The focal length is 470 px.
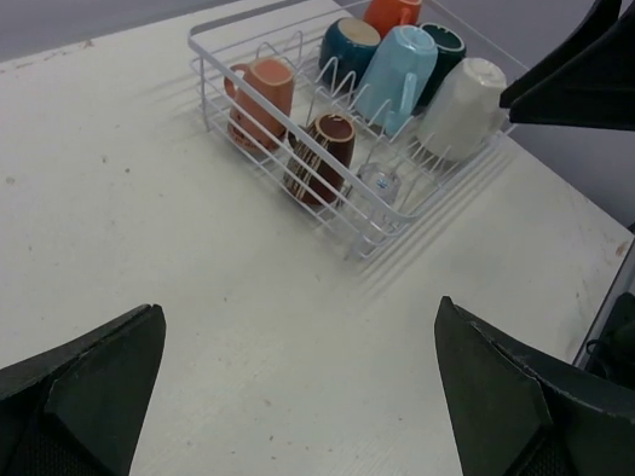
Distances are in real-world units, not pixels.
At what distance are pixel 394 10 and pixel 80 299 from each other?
0.545 meters

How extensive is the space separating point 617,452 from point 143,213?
1.543 feet

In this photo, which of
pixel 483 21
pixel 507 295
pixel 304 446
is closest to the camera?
pixel 304 446

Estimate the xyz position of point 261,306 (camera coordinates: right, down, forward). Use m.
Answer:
(-0.054, 0.066, 0.456)

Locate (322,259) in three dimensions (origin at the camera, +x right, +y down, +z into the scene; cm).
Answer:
(0.5, 2.3, 51.0)

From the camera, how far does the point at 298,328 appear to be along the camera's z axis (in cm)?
45.4

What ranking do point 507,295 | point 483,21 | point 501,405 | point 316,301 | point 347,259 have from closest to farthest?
1. point 501,405
2. point 316,301
3. point 347,259
4. point 507,295
5. point 483,21

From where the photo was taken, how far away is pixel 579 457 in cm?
7.2

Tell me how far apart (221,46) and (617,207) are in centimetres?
67.1

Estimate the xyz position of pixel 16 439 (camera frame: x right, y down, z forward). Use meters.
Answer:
(-0.049, 0.033, 0.075)

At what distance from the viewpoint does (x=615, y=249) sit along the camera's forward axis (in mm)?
683

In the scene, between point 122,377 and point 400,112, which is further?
point 400,112

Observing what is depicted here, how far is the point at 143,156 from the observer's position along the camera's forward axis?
519mm

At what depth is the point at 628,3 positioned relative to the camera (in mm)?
638

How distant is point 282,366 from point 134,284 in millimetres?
154

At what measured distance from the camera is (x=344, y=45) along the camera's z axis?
0.628 m

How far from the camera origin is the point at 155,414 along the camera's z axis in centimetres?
37.0

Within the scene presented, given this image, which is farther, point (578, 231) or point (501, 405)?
point (578, 231)

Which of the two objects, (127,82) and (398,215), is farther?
(127,82)

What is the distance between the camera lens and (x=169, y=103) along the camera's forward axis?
580 millimetres

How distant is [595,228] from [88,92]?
2.339 ft

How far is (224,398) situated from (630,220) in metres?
0.716

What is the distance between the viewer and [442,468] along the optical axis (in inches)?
16.33
